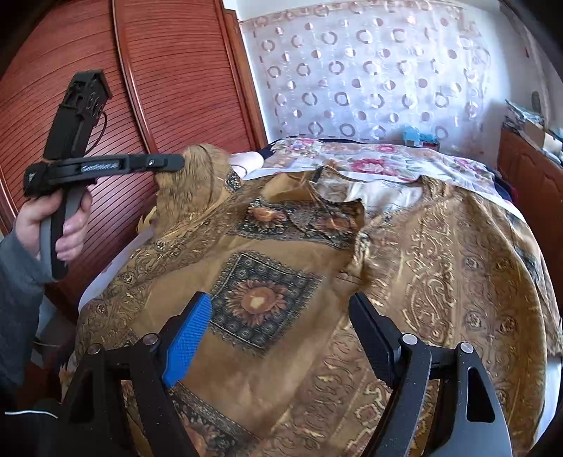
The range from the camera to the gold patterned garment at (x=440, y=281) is 17 cm.
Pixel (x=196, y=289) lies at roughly 23 cm from the camera.
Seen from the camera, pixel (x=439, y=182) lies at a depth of 28 cm.
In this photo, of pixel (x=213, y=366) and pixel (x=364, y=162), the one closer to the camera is pixel (x=213, y=366).
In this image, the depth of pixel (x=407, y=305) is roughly 16 cm.
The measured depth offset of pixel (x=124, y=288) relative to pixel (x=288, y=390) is 12 cm.
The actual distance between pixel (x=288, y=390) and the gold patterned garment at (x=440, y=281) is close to 17 cm.
